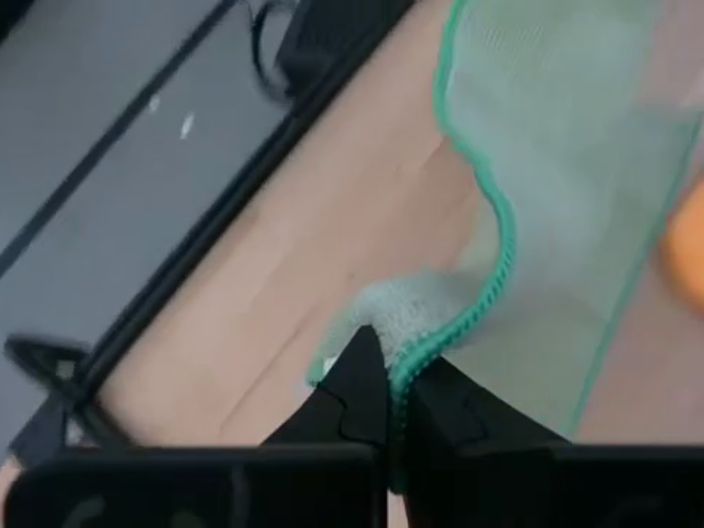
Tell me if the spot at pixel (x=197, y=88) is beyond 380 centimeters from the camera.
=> No
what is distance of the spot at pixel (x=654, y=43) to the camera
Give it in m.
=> 0.409 meters
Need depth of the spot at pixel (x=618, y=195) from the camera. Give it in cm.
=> 37.6 centimeters
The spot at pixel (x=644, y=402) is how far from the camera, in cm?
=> 33.2 centimeters
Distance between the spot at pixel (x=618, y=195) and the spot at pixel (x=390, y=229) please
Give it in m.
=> 0.181 meters
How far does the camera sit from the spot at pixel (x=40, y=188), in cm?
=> 162.7 centimeters
